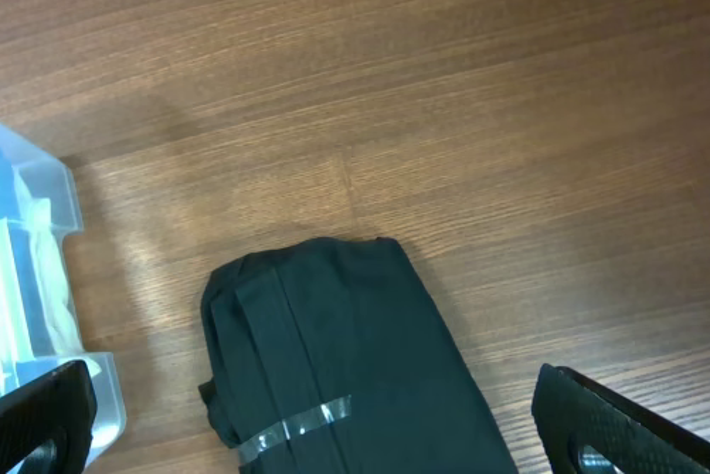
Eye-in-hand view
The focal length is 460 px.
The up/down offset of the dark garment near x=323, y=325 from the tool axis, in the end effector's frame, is 127 millimeters down.
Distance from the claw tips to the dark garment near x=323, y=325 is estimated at 224 millimeters.
